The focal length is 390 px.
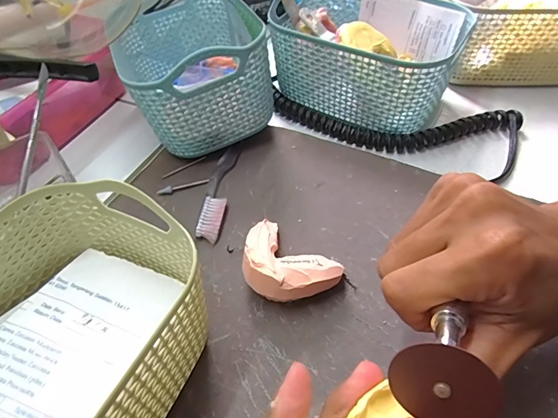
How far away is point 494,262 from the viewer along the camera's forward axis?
0.148m

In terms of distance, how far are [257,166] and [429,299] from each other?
20.9cm

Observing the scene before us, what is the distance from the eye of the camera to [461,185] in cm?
18.1

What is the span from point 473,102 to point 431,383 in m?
0.342

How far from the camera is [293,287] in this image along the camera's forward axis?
23.3 cm

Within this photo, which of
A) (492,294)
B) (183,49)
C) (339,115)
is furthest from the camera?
(183,49)

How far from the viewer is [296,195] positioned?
1.035 ft

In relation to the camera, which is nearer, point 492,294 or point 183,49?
point 492,294

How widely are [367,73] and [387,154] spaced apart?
7.4cm

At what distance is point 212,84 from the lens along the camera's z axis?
285 mm

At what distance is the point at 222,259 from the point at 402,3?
11.63 inches

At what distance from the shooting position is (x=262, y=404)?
0.712ft

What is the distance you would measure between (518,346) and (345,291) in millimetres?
112

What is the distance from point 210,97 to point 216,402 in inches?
8.12

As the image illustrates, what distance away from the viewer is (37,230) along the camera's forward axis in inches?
8.74

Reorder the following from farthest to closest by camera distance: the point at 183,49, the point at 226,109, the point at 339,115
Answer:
the point at 183,49
the point at 339,115
the point at 226,109

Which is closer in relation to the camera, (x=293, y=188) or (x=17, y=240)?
(x=17, y=240)

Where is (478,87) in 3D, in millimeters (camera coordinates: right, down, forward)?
(207, -126, 400)

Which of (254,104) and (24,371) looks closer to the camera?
(24,371)

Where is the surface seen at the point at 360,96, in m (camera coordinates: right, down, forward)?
(0.070, -0.097, 0.333)

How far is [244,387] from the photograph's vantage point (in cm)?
22.2

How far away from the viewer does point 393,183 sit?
319 mm

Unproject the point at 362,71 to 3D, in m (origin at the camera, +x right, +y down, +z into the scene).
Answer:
(0.067, -0.111, 0.312)
